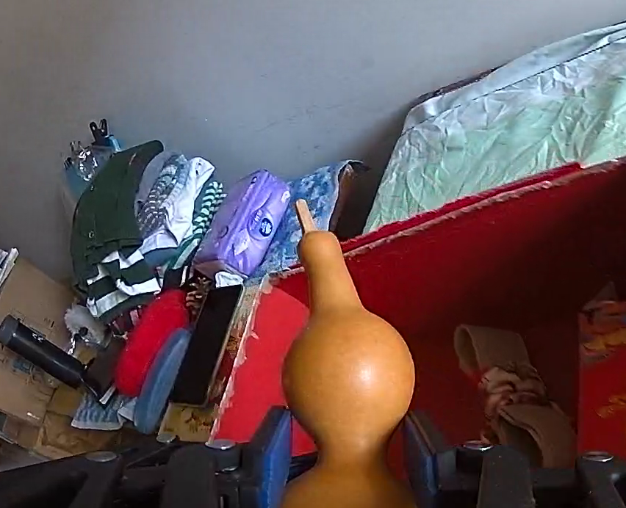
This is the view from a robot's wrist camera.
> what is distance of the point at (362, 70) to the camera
Looks like 72.4cm.
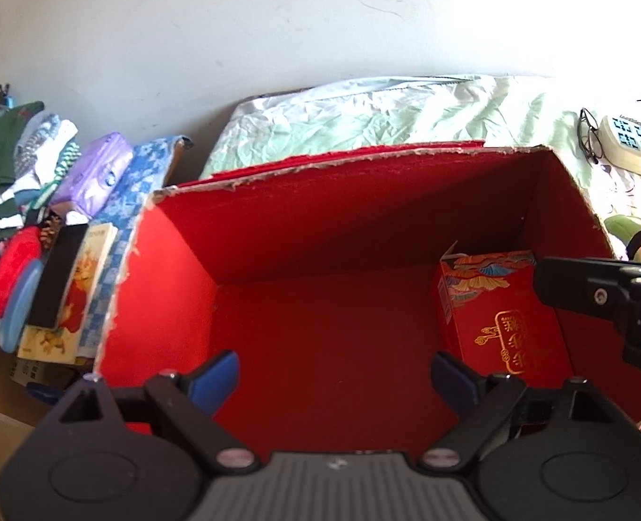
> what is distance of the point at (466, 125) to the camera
Looks like 41.7cm.
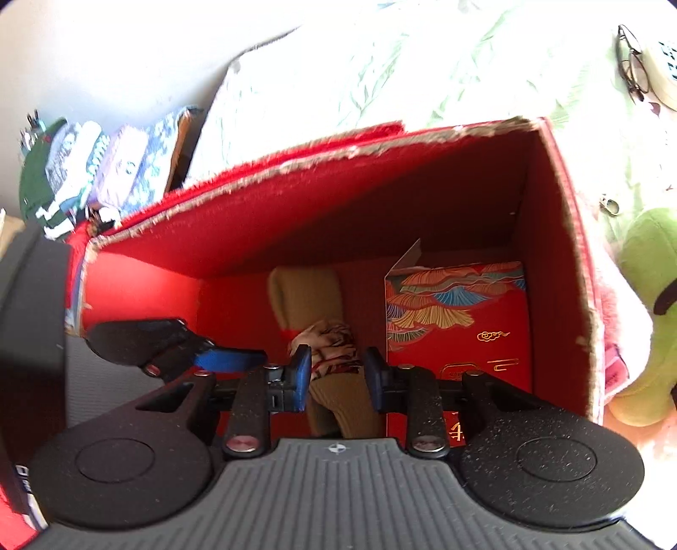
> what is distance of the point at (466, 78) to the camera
Looks like 24.2cm.
